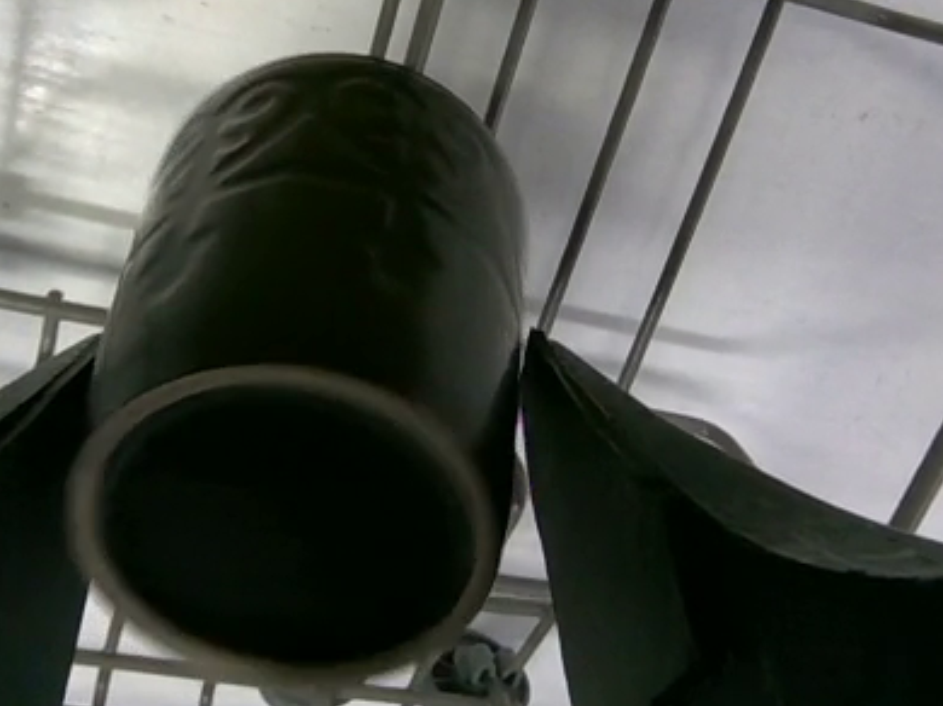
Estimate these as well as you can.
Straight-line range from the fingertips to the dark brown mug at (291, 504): 0.04 meters.
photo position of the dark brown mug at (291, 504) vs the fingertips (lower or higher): Lower.
